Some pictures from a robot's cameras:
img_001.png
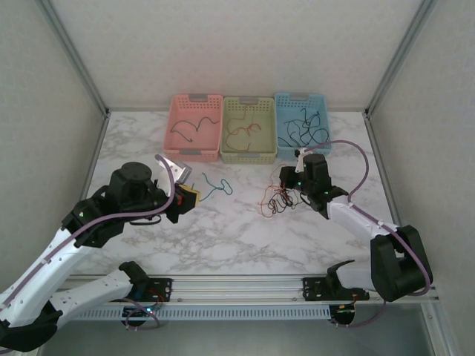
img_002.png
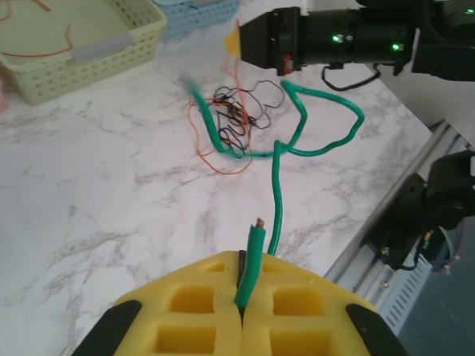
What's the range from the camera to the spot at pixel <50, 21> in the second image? 45.8 centimetres.
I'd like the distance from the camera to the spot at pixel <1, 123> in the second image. 38.1 centimetres.
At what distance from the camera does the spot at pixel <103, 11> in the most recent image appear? 49.7 centimetres.
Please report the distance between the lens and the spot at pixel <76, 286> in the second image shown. 33.8 centimetres.
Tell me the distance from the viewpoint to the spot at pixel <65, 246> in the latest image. 35.1 centimetres.
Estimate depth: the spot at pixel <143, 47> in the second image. 44.7 centimetres.
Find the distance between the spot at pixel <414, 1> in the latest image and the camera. 26.6 centimetres.
